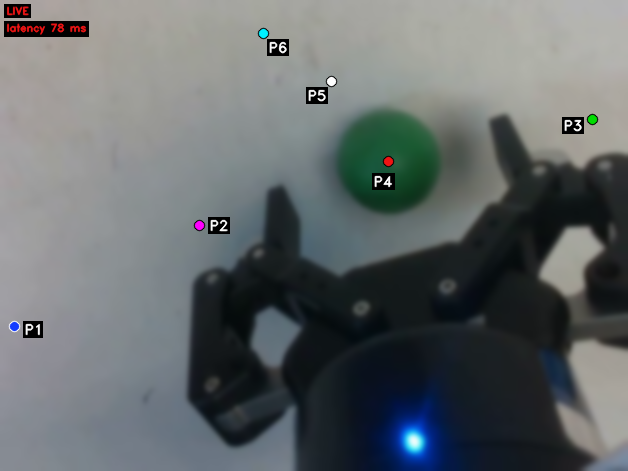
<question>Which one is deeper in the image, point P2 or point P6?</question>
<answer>Point P2</answer>
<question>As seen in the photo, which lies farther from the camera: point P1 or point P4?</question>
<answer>Point P1</answer>
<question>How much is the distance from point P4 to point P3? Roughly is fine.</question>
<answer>10 cm</answer>
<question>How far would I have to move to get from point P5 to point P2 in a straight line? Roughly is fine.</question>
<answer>10 cm</answer>
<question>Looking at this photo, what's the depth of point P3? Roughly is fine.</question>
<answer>27 cm</answer>
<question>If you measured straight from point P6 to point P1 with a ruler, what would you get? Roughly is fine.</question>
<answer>22 cm</answer>
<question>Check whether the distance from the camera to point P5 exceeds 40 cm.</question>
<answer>No</answer>
